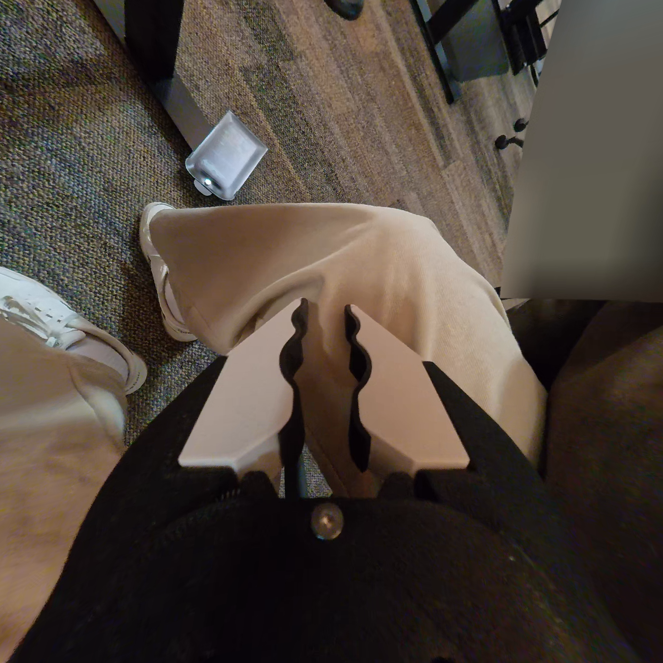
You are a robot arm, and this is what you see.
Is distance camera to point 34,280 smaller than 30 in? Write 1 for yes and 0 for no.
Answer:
1
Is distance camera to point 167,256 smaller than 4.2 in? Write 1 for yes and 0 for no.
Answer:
0
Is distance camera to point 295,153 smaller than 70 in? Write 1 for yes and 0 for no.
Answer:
1
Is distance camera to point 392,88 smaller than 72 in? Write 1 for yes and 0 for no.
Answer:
1
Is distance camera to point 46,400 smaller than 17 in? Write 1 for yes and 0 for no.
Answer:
1
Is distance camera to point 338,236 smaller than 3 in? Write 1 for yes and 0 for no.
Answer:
0
